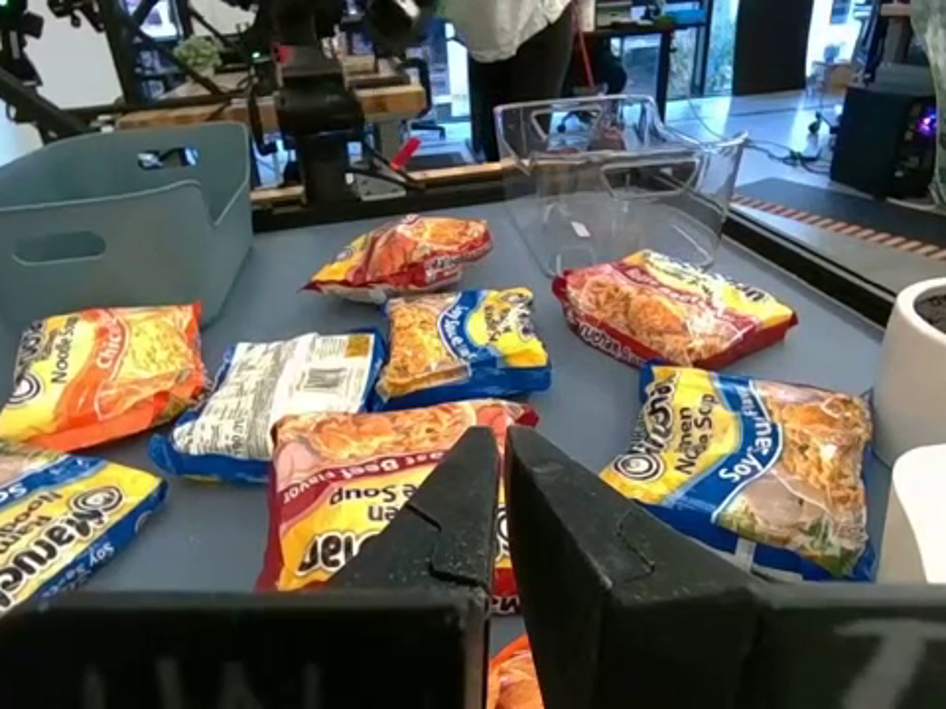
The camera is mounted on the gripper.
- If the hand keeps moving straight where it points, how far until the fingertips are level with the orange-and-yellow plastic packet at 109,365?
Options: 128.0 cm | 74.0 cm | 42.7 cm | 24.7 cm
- 24.7 cm
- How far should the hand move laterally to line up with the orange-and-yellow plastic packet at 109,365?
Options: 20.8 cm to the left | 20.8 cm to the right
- 20.8 cm to the left
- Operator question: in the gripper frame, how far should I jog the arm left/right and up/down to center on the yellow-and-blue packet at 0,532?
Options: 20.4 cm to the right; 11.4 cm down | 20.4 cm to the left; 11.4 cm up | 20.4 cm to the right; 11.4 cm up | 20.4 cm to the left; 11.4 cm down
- 20.4 cm to the left; 11.4 cm down
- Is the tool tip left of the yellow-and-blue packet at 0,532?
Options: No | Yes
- No
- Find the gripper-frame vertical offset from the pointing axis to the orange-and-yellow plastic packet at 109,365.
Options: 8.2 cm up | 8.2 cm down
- 8.2 cm down
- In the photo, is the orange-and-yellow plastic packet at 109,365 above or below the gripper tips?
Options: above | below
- above
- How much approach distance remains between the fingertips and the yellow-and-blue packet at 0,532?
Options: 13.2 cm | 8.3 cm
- 13.2 cm
